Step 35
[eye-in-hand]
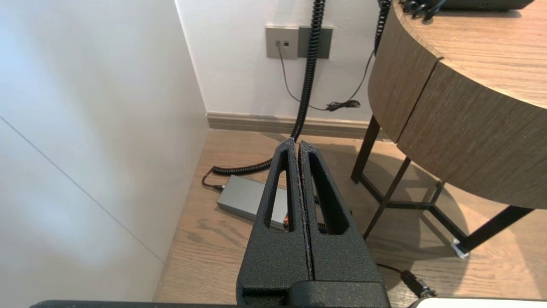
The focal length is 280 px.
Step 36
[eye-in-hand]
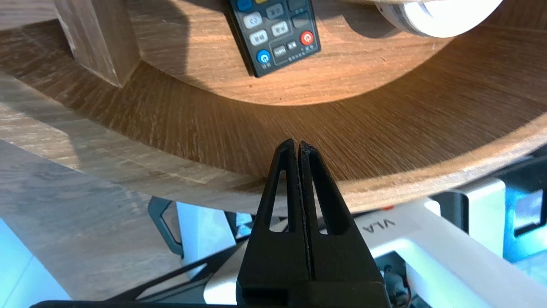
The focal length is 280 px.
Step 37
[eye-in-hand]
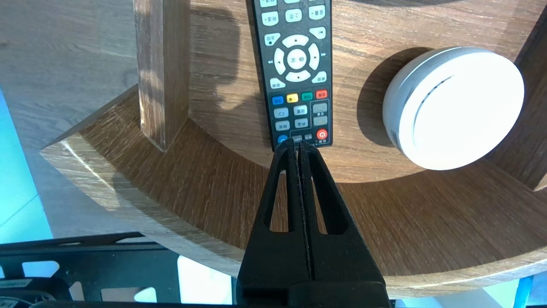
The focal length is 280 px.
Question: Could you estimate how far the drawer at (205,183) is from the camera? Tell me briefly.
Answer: Estimated at 6.8in.

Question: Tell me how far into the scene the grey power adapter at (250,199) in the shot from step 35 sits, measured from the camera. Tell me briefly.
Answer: Roughly 30.6in from the viewpoint.

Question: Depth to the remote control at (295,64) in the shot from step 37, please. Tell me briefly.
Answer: Around 7.3in.

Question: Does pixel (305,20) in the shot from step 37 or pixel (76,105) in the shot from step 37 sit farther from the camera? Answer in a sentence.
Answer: I'd go with pixel (76,105) in the shot from step 37.

